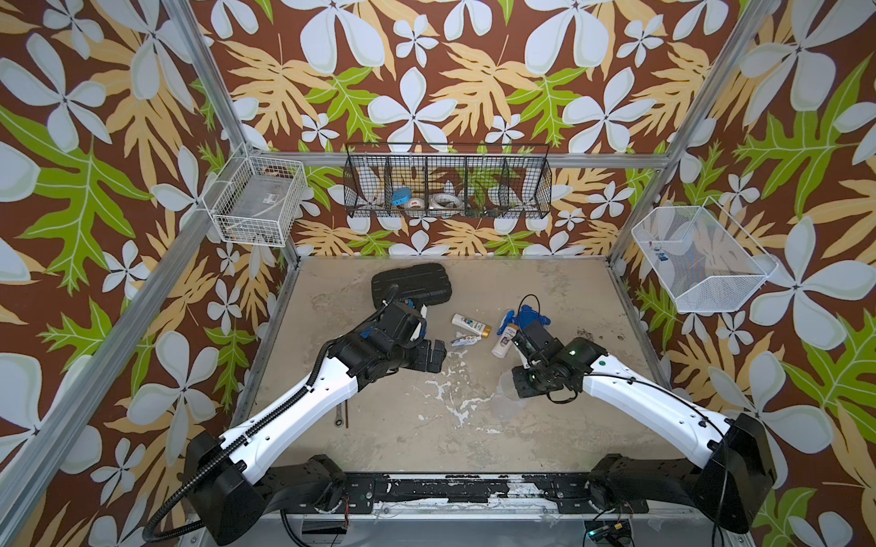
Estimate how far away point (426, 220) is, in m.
1.151
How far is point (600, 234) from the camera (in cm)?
119.2
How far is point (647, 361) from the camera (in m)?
0.992
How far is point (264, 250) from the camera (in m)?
1.065
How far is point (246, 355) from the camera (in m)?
0.973
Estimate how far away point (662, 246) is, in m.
1.008
